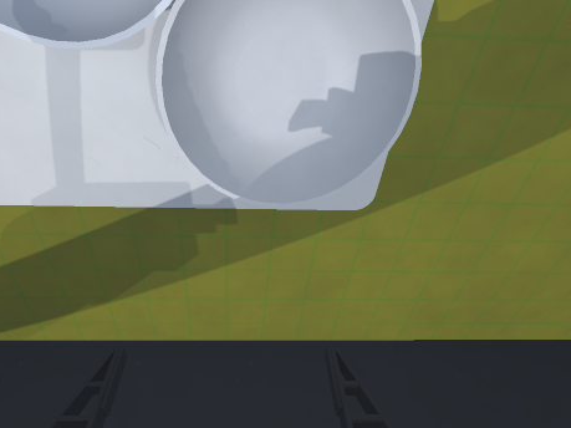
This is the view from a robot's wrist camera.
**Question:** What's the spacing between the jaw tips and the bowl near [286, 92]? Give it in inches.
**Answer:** Looks like 7 inches.

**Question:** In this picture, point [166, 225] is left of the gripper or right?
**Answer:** Confirmed: left.

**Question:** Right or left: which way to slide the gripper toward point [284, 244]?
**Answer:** For point [284, 244], it's right.

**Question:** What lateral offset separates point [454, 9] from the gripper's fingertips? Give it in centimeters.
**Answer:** It comes to 13 centimeters to the right.

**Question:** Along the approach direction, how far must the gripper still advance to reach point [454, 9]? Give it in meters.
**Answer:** Point [454, 9] is 0.17 meters ahead.

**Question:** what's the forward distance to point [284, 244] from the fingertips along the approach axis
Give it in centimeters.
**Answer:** It's 16 centimeters.

